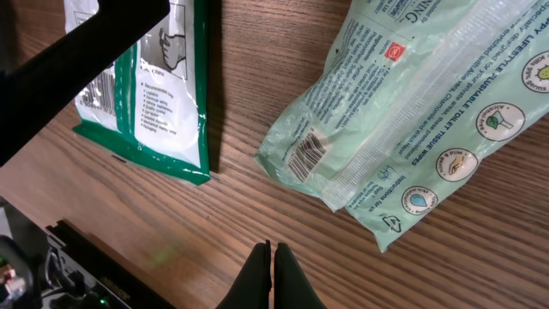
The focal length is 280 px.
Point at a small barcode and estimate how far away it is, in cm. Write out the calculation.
Pixel: (307, 154)
Edge pixels: (295, 148), (316, 164)
Span in the image = sqrt((316 - 295)^2 + (164 - 148)^2) = 26 px
Actual span: about 1.3 cm
Distance = focal length * actual span / span in the image = 280 * 1.3 / 26 = 14.0 cm
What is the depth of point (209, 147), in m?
0.19
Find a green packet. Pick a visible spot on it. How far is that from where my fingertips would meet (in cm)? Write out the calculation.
Where the fingertips would meet: pixel (271, 256), depth: about 9.5 cm
Green packet: pixel (430, 91), depth: about 9.7 cm
Ahead = object depth - fingertip depth = 9.7 - 9.5 = 0.2 cm
Right of the fingertips: about 5.6 cm
Down from the fingertips: about -5.7 cm
Straight-line distance = sqrt(ahead^2 + right^2 + down^2) = sqrt(0.2^2 + 5.6^2 + (-5.7)^2) = 8.0 cm
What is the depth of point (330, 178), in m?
0.12
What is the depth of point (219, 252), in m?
0.22
